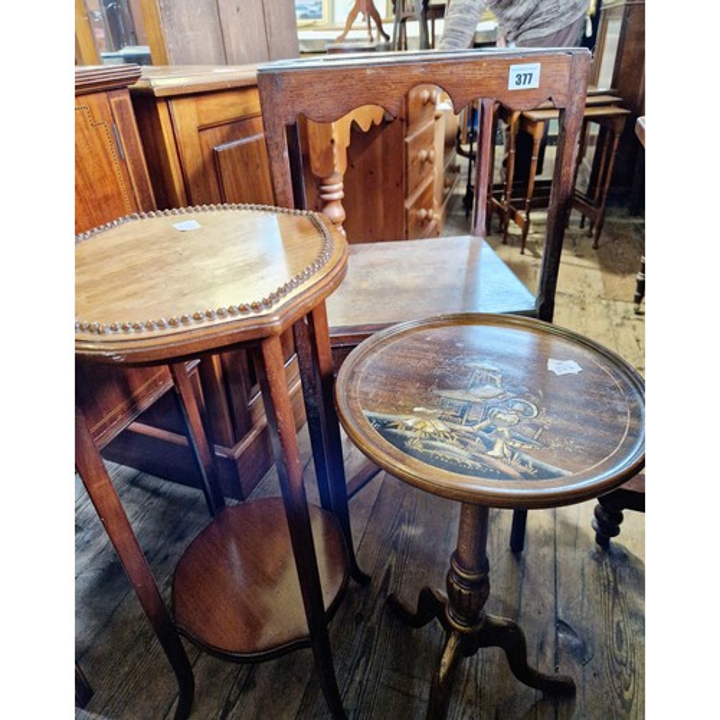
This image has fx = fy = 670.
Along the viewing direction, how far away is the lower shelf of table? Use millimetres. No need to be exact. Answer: 1127
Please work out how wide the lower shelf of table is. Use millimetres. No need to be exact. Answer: 318
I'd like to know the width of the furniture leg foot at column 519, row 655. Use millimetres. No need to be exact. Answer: 47
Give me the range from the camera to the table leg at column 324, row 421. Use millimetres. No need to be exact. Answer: 1063
